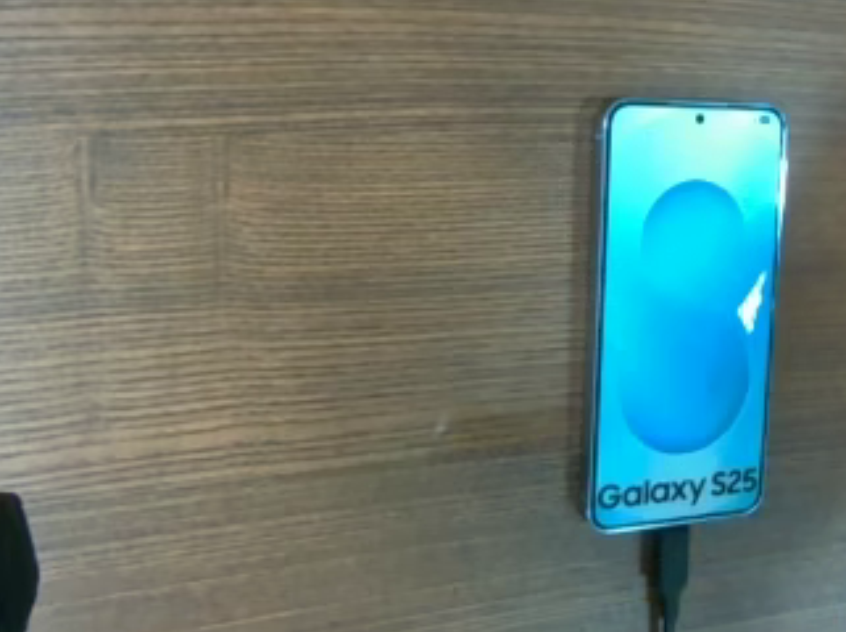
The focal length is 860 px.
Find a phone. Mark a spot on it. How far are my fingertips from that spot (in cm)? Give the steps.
Where the fingertips would meet: pixel (446, 538), depth ≈ 9.5 cm
Phone: pixel (691, 154), depth ≈ 28.7 cm
Forward = object depth − fingertip depth = 28.7 − 9.5 = 19.2 cm
Right of the fingertips ≈ 8.1 cm
Down from the fingertips ≈ -6.2 cm
Total distance = √(forward² + right² + down²) = √(19.2² + 8.1² + (-6.2)²) = 21.7 cm
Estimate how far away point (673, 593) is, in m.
0.309
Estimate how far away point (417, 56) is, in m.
0.263
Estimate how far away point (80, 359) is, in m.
0.240
